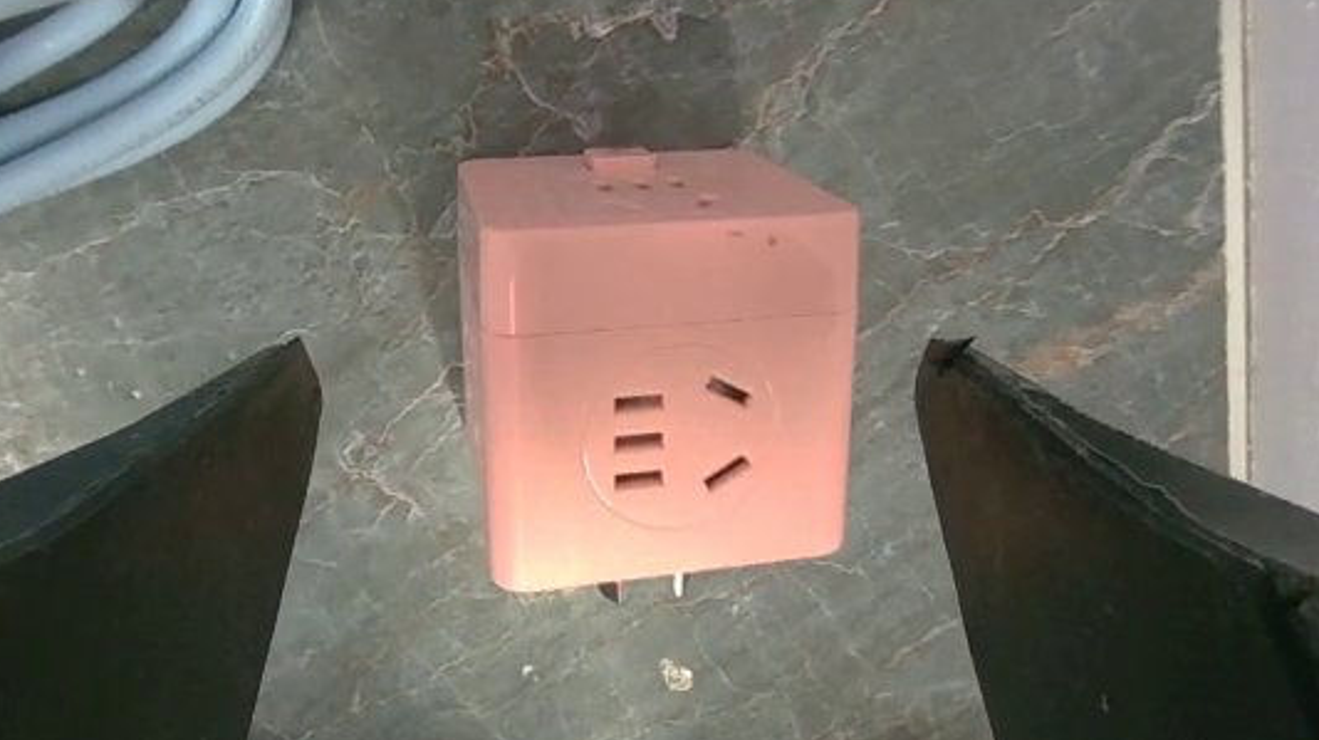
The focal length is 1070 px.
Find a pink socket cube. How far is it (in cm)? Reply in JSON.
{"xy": [659, 268], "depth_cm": 15.8}
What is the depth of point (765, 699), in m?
0.255
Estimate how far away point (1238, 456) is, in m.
0.271
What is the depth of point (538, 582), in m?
0.168
